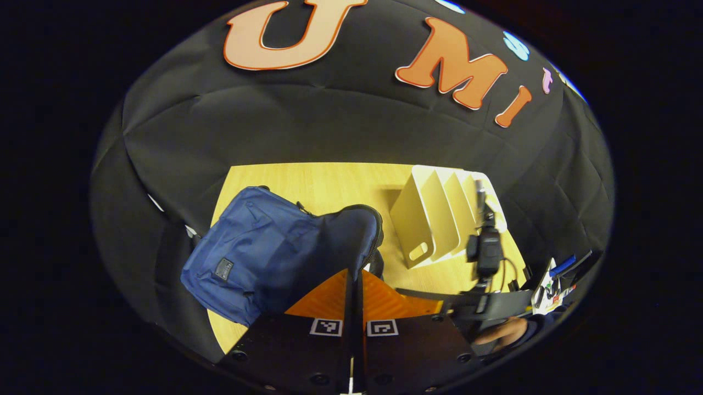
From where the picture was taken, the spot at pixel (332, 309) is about 0.082 meters away.
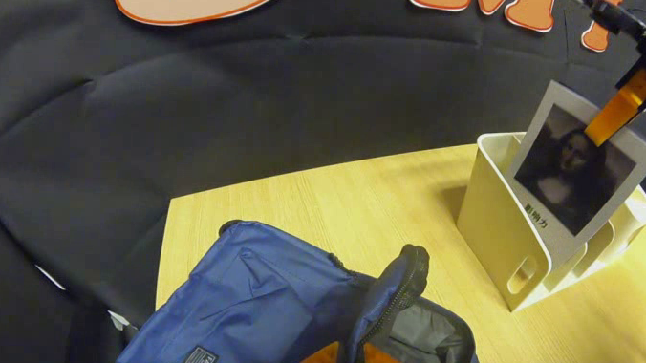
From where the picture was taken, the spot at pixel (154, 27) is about 0.363 meters away.
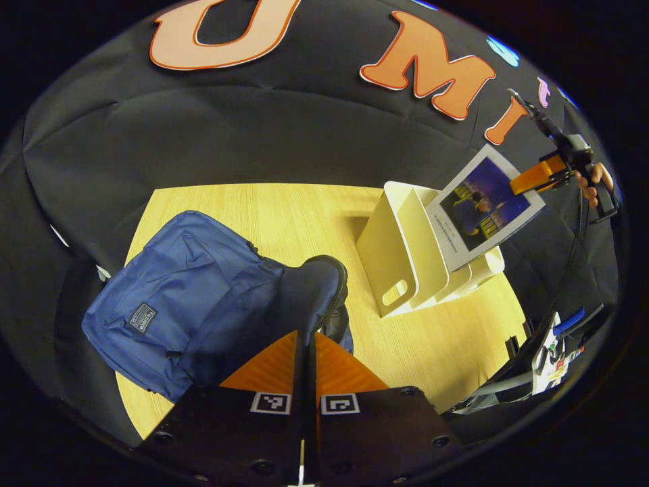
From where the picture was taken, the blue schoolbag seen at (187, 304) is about 0.257 meters away.
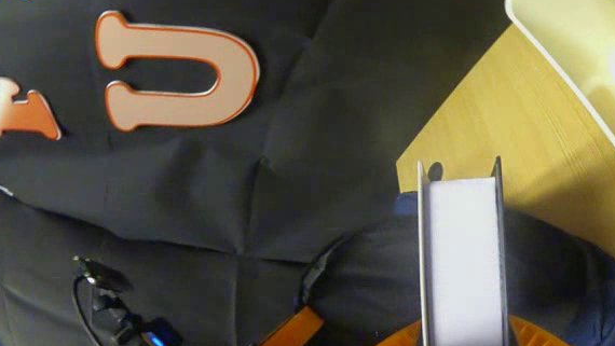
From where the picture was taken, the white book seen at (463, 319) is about 0.113 meters away.
